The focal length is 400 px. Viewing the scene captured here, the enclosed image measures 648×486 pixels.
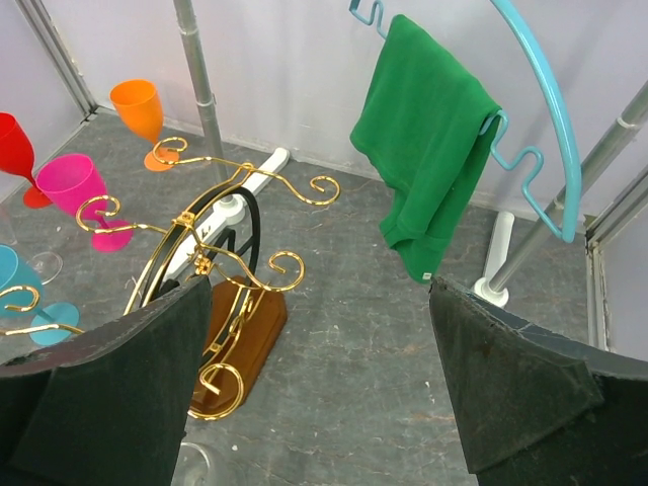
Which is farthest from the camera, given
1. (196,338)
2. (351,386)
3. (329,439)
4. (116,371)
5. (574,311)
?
(574,311)

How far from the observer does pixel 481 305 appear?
0.112 m

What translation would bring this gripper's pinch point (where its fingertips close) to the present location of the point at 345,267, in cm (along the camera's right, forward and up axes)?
(4.0, 54.7, -2.4)

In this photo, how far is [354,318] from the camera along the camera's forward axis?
64.2cm

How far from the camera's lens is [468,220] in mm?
758

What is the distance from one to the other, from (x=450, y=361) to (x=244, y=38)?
27.38 inches

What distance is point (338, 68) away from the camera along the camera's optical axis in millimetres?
654

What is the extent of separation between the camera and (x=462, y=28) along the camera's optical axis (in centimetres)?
55.2

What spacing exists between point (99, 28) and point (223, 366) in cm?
71.6

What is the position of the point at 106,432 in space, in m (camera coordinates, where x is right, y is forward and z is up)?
(-0.043, 0.077, -0.037)

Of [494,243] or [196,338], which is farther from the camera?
[494,243]

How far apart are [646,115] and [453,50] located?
1.006 feet

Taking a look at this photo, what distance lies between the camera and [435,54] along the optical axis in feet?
1.251

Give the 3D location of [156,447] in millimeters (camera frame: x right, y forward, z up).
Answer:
(-43, 100, -52)

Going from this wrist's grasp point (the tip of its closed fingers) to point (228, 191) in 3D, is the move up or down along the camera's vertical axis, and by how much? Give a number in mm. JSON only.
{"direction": "up", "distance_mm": 76}

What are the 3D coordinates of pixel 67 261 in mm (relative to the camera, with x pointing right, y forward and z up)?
(-460, 702, -31)

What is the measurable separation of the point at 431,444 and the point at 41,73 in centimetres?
106.1

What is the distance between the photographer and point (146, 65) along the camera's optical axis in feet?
2.682

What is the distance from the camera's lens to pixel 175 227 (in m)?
0.385

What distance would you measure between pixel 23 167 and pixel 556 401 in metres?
0.890

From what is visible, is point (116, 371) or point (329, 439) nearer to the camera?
point (116, 371)

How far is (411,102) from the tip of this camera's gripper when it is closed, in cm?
34.2

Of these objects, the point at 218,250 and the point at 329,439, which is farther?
the point at 329,439

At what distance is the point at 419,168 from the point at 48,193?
1.753 feet

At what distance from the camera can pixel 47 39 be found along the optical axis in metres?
0.838

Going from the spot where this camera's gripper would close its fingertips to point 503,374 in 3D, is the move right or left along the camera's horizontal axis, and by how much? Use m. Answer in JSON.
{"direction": "right", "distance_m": 0.043}

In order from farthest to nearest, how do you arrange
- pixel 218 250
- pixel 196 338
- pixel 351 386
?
1. pixel 351 386
2. pixel 218 250
3. pixel 196 338
